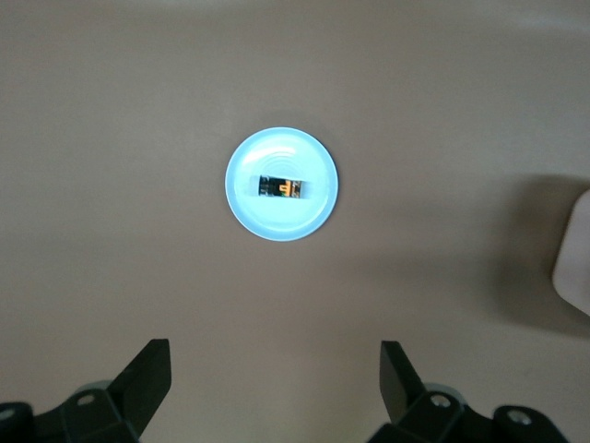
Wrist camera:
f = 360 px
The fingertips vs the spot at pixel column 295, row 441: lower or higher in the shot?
Higher.
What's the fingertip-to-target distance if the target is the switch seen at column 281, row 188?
43.5 centimetres.
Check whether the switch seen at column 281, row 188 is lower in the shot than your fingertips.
No.
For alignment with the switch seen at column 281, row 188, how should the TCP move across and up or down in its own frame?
Left 1.7 centimetres; up 8.5 centimetres.
